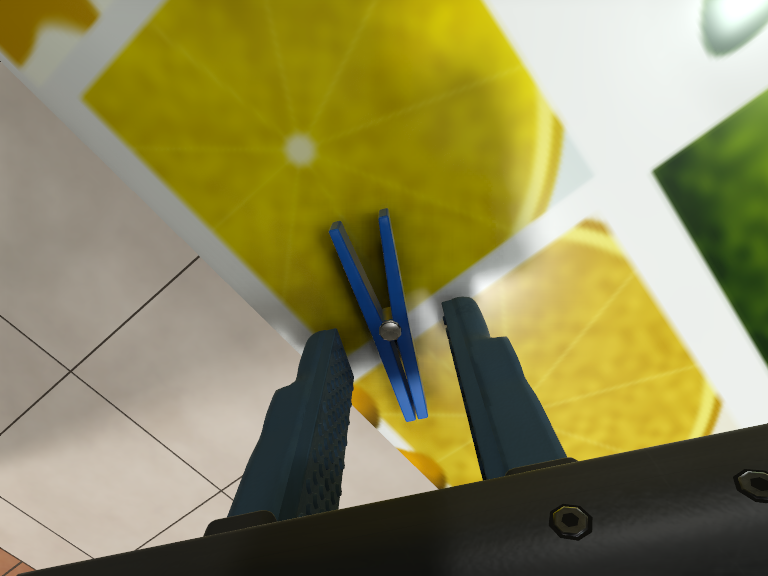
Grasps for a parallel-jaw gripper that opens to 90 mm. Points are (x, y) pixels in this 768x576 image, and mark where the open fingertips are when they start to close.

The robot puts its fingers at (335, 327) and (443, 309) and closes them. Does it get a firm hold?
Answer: Yes

